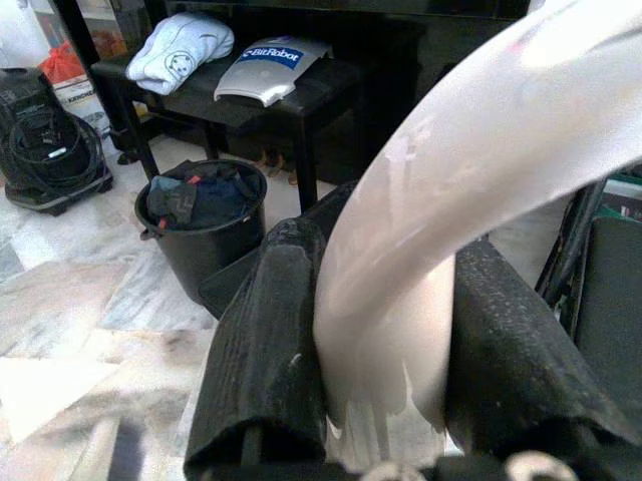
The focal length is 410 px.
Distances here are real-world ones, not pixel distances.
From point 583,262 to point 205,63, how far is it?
2.908 feet

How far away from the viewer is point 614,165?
0.057 m

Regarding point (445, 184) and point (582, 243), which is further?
point (582, 243)

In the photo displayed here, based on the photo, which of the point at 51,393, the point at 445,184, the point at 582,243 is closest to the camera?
the point at 445,184

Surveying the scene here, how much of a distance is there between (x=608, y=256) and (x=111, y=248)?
1.191m

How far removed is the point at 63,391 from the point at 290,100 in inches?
30.51

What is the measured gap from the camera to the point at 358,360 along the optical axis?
5.9 cm

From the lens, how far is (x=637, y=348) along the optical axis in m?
0.438

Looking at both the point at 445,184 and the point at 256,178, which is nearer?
the point at 445,184

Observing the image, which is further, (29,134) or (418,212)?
(29,134)

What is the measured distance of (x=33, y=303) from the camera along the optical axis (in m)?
1.023

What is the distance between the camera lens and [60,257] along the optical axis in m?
1.149

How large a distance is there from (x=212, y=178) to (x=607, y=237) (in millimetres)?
760

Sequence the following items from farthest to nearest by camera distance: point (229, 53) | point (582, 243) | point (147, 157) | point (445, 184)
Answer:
point (147, 157) > point (229, 53) > point (582, 243) > point (445, 184)

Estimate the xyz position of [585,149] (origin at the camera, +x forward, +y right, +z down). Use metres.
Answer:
(0.054, 0.036, -0.011)

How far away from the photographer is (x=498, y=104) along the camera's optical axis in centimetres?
6.0

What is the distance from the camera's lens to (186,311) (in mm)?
986

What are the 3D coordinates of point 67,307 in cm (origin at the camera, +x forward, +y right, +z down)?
(100.9, -65.1, 19.4)

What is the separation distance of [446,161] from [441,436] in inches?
1.80

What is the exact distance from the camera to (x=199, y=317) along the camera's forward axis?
96.9 centimetres

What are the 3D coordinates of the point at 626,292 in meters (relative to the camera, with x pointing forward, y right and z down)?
(0.502, 0.380, 0.077)

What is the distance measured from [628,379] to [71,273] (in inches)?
48.13

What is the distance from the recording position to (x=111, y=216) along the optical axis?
128.2 centimetres
